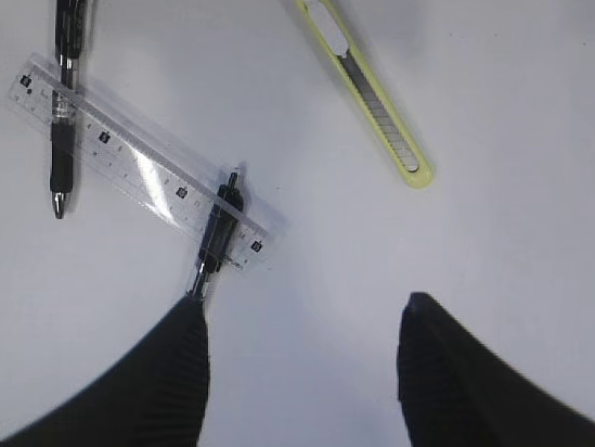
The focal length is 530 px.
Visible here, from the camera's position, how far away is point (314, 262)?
0.989 ft

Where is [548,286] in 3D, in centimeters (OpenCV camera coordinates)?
(13.7, 3.4, 29.1)

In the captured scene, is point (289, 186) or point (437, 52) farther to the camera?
point (289, 186)

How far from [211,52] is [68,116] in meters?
0.083

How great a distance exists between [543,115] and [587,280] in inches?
3.66

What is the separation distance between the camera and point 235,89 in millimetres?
282

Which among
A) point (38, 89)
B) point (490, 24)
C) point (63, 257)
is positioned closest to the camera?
point (490, 24)

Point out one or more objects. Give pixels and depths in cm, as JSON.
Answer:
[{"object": "ruler", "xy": [140, 168], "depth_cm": 28.7}]

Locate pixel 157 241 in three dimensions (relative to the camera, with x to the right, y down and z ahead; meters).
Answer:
(-0.080, 0.010, 0.307)

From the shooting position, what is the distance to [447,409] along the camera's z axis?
89 millimetres

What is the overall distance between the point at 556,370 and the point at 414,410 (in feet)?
0.766

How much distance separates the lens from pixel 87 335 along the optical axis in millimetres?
327

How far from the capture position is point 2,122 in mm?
299

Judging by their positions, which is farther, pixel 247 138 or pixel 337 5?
pixel 247 138

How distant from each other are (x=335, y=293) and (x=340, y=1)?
0.157m

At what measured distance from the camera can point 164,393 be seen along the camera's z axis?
0.088 meters

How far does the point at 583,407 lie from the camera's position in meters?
0.307

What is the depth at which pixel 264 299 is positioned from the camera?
0.310m
